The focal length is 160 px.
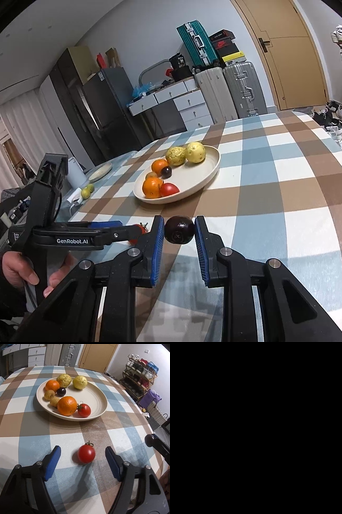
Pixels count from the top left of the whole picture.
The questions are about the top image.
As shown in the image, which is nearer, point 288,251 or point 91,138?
point 288,251

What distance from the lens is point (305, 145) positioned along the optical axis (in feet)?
0.817

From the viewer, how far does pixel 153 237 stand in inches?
3.56

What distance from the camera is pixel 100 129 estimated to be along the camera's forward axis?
8.090 ft

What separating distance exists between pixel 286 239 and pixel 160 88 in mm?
2130

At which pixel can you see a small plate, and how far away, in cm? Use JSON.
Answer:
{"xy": [101, 171], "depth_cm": 105.7}

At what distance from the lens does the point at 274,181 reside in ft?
0.709

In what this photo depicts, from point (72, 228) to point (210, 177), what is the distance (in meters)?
0.220

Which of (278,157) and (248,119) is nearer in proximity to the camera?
(278,157)

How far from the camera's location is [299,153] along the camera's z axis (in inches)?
9.41

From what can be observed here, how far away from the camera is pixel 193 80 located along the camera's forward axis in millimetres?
1649

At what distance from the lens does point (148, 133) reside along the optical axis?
2406 mm

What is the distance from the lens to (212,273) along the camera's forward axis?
0.209 feet

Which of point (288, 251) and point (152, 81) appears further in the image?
point (152, 81)

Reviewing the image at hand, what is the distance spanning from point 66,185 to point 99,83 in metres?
1.555

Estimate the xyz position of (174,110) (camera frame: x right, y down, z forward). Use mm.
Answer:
(43, -905, 2302)

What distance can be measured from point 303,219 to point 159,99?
1.966 meters

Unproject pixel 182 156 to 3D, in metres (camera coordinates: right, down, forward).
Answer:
(0.026, -0.034, 0.386)

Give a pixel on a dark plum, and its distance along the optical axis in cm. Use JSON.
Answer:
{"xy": [179, 229], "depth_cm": 11.4}
